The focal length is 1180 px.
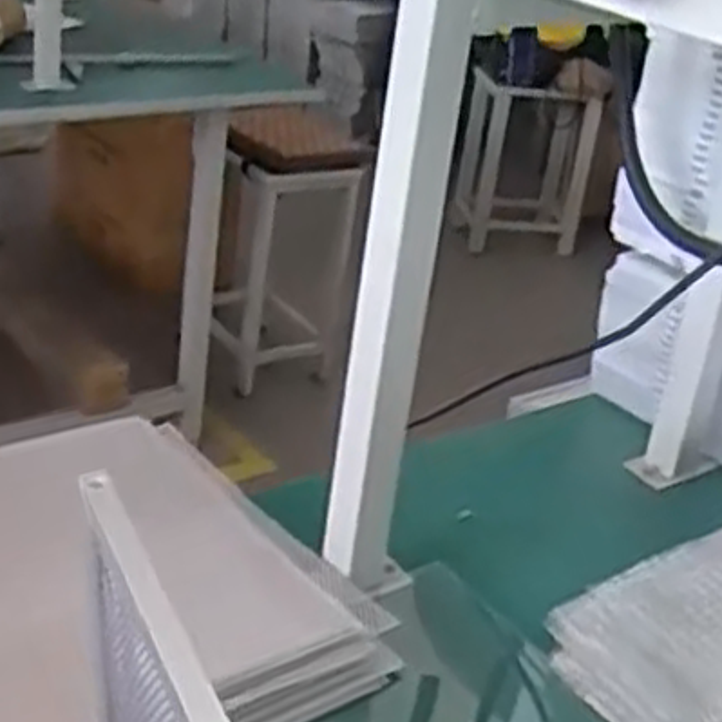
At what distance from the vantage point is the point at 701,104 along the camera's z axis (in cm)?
90.6

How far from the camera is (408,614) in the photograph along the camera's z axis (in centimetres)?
100.8

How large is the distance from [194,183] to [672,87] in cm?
129.5

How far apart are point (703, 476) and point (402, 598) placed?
26.5 centimetres

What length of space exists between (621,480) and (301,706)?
39.2 centimetres

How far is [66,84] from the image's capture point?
171.3 cm

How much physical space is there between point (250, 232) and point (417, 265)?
1622 mm

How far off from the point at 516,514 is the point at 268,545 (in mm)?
262

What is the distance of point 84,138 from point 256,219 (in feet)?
1.336

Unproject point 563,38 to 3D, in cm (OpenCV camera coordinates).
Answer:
(45.6, -72.5, 260.2)

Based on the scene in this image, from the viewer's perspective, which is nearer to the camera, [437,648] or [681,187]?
[681,187]

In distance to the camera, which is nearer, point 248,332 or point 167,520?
point 167,520

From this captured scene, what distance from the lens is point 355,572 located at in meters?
0.786

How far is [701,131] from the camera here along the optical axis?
91.4 cm

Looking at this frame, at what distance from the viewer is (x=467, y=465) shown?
38.91 inches

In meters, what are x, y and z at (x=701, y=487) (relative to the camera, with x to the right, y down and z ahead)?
(0.278, 0.102, 0.980)

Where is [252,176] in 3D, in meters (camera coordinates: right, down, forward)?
(-0.203, -0.345, 2.170)

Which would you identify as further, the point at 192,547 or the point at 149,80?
the point at 149,80

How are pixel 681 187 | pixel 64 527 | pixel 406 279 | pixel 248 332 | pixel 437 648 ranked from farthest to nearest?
pixel 248 332 > pixel 437 648 > pixel 681 187 > pixel 64 527 > pixel 406 279

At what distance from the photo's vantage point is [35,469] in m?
0.814

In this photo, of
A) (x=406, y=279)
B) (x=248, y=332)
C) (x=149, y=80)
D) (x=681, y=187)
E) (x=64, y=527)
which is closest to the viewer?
(x=406, y=279)

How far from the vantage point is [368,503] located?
767 mm

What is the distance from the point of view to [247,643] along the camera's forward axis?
77.3cm
